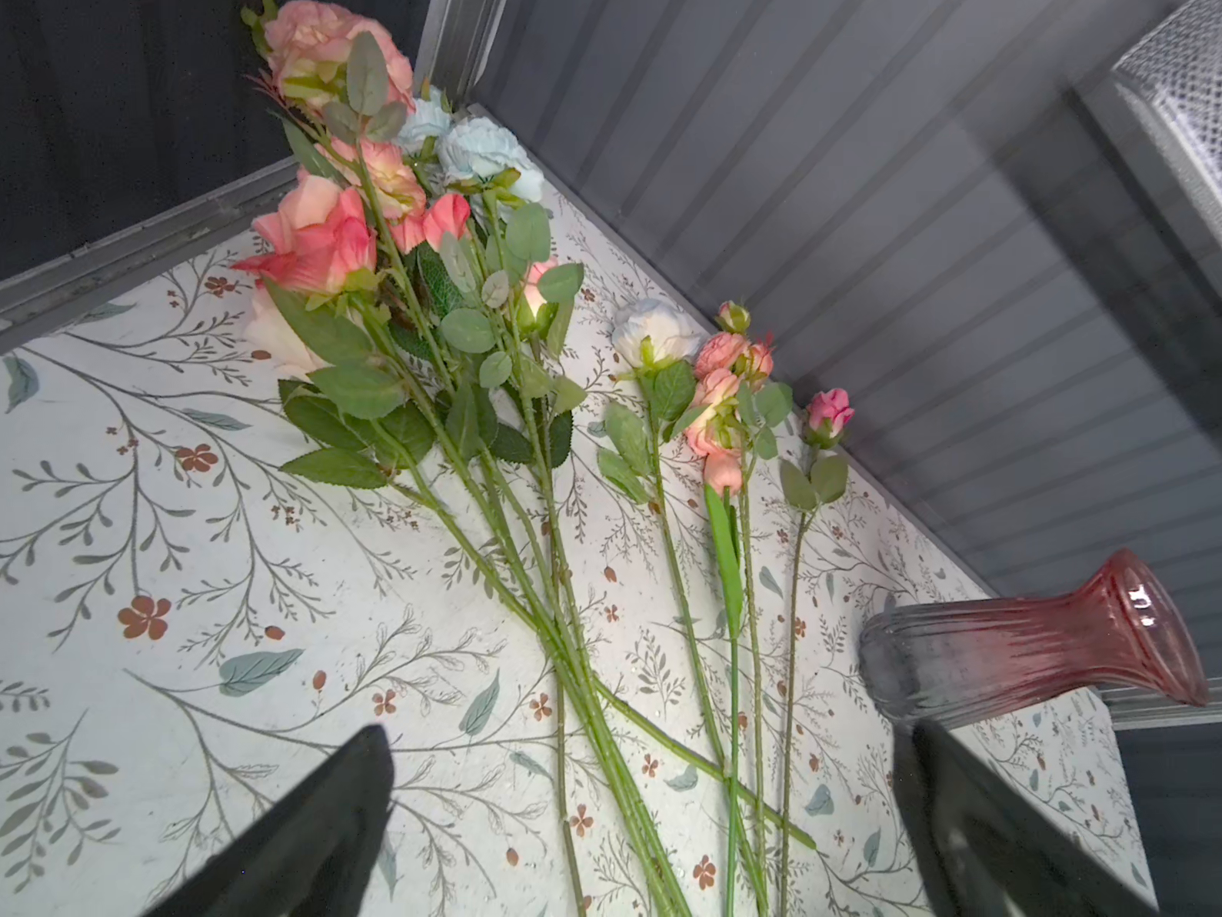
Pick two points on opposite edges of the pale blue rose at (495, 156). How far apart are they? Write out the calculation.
True size ≈ 6.5 cm
Edge pixels: (439, 144), (532, 165)
Apparent size = √((532 - 439)² + (165 - 144)²) = 95 px
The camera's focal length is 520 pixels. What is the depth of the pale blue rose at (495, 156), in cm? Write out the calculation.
Depth = focal length × true size / apparent size = 520 × 6.5 / 95 = 35.6 cm
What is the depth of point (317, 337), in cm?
28.0
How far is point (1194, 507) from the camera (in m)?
0.568
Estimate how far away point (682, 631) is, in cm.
39.2
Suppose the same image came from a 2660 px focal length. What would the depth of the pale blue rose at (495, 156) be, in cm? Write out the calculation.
Depth = focal length × true size / apparent size = 2660 × 6.5 / 95 = 182.0 cm
